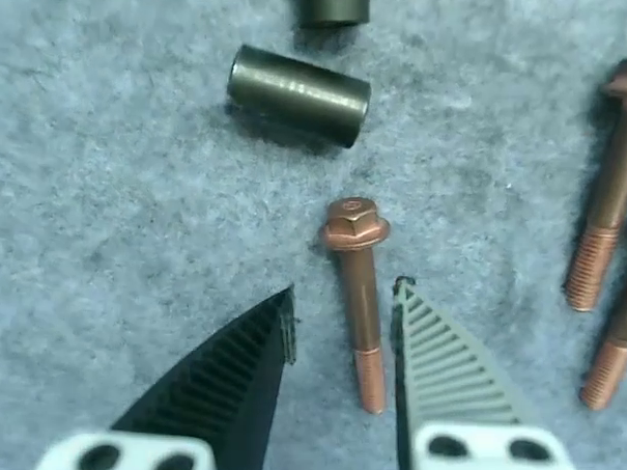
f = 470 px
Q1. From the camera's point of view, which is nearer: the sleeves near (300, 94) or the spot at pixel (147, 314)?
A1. the sleeves near (300, 94)

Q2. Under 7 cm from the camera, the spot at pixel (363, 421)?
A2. no

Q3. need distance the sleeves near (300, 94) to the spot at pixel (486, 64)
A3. 5.3 cm

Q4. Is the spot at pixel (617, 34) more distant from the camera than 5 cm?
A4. yes

